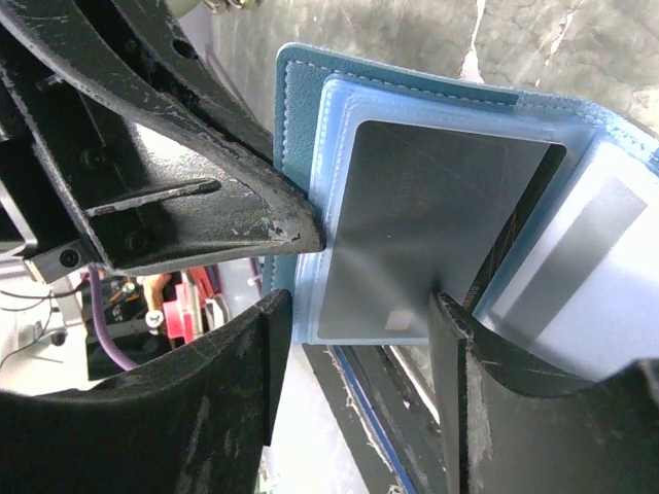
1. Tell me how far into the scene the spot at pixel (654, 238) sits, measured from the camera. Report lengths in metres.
About 0.098 m.
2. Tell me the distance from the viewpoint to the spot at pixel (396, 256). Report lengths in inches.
The spot at pixel (396, 256) sits about 5.3 in away.
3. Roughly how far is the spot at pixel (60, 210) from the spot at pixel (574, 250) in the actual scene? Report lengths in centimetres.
Roughly 16.3 cm.
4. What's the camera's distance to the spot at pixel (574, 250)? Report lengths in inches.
About 4.7 in.
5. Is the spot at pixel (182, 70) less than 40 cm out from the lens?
Yes.
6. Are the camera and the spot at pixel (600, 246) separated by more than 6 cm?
Yes.
